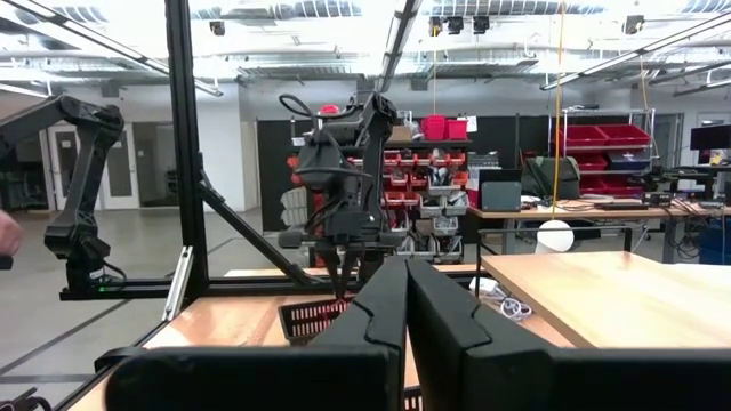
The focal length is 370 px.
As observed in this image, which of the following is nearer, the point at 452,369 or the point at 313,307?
the point at 452,369

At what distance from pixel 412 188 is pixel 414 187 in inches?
0.39

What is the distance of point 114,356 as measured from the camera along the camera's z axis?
512 mm

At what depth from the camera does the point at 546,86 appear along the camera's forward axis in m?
4.475

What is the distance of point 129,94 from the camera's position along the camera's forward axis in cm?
465.5

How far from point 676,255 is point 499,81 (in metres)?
2.741

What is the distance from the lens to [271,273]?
32.42 inches

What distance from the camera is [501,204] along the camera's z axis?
2220 mm

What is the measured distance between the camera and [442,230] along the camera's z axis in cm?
226.0

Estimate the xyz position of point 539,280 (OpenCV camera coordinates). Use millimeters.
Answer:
(179, 75, 382)

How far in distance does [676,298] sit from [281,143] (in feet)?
12.126

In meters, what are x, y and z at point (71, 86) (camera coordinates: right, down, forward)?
(-3.733, -1.533, 4.611)

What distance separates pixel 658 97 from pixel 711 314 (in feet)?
18.088

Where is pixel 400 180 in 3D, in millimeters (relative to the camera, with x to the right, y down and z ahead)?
(203, -164, 2271)

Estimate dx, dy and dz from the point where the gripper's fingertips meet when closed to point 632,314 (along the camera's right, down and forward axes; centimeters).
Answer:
(20.1, 6.7, 18.3)

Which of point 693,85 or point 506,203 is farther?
point 693,85

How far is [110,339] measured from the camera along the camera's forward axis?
2266 millimetres

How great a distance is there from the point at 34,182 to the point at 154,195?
5.117 feet

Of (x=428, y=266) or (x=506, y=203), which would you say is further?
(x=506, y=203)

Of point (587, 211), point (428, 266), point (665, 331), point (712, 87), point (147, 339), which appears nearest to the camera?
point (428, 266)

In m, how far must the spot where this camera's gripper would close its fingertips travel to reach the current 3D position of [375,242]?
0.456

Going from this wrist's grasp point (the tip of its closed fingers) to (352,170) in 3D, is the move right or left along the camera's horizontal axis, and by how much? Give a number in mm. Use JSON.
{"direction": "left", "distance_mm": 32}

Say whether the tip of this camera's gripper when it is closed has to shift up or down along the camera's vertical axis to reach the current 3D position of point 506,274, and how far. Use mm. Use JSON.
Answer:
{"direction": "down", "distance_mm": 54}

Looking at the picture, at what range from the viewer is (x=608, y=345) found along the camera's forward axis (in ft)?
0.813

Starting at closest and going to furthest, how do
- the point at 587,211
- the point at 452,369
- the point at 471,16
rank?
1. the point at 452,369
2. the point at 587,211
3. the point at 471,16

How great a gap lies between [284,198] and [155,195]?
2891mm

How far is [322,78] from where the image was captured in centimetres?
453.0
